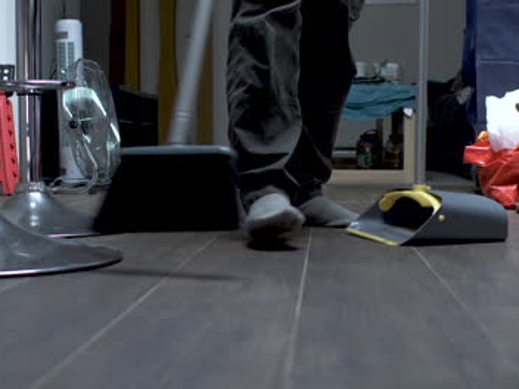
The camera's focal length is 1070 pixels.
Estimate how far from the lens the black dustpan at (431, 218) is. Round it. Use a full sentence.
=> Judging by eye, the black dustpan at (431, 218) is 2.1 meters from the camera.
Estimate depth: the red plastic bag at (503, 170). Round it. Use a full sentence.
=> Measured from the camera, the red plastic bag at (503, 170) is 3.3 meters away.
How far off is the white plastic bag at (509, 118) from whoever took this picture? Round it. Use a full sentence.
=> The image puts the white plastic bag at (509, 118) at a depth of 3.3 meters.
